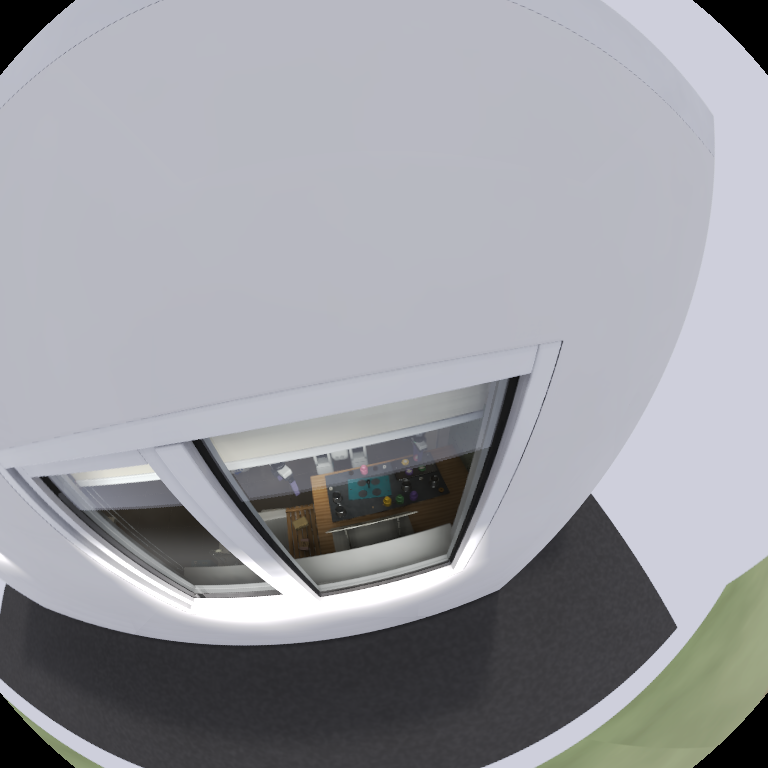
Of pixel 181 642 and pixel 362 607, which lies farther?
pixel 181 642

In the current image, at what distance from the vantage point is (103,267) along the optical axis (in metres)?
0.176

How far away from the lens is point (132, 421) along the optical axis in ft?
0.905

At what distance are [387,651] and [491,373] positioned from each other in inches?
84.77

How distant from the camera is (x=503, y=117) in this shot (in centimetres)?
19.1

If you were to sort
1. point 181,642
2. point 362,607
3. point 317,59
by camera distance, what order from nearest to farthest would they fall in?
point 317,59 → point 362,607 → point 181,642

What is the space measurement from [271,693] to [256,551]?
1.957 meters

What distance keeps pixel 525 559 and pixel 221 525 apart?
1502 millimetres

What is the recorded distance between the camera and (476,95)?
6.86 inches

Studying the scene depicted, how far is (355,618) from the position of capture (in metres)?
1.127

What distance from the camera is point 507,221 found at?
26.1 cm

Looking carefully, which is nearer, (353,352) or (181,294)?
(181,294)

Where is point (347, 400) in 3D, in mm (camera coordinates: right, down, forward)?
(-42, 19, 343)

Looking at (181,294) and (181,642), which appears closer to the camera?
(181,294)

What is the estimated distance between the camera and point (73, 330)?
19.1 centimetres

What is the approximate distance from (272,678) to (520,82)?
9.022ft

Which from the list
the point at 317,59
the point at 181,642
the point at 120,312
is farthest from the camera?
the point at 181,642

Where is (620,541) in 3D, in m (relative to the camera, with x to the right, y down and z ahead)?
(2.173, 1.447, 1.841)

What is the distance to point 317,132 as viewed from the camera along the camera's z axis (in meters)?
0.176

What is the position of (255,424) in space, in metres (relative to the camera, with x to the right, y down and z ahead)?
(-0.153, 0.048, 0.328)

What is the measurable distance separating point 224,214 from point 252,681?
8.452 ft

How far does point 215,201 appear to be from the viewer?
0.613ft

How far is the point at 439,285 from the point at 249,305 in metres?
0.187
